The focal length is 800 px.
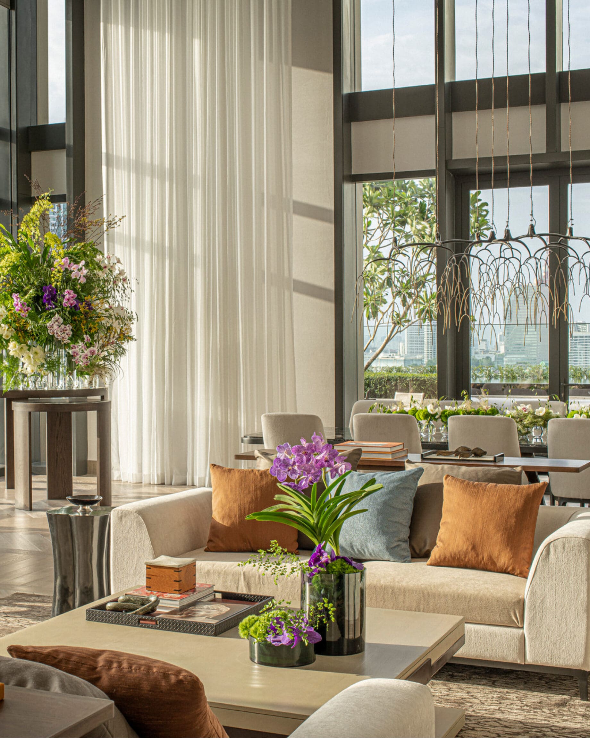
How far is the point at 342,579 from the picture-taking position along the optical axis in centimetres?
231

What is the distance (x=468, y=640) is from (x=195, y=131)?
20.7 feet

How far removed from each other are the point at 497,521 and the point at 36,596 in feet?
7.98

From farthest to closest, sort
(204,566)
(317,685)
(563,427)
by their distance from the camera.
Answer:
(563,427), (204,566), (317,685)

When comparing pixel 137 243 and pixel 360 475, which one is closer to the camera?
pixel 360 475

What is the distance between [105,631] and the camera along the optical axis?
8.02 feet

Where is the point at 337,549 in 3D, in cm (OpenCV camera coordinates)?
(13, 54, 240)

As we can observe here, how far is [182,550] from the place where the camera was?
142 inches

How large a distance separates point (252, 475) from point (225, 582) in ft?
1.79

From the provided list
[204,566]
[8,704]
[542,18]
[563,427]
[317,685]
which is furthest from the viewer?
[542,18]

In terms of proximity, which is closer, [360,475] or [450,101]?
[360,475]

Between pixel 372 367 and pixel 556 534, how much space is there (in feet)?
18.3

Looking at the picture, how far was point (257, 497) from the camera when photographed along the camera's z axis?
3.63 metres

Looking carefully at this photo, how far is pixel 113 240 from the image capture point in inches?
327

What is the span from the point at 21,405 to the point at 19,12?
509 centimetres

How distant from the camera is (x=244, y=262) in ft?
25.8

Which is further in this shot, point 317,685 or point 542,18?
point 542,18

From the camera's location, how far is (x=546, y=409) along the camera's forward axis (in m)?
5.49

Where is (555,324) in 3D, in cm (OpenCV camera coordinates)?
(247, -42, 760)

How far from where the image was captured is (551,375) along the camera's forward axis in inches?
309

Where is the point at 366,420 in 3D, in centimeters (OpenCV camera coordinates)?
(48, 35, 537)

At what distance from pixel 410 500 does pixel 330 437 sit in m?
2.21

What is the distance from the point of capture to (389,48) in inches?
319
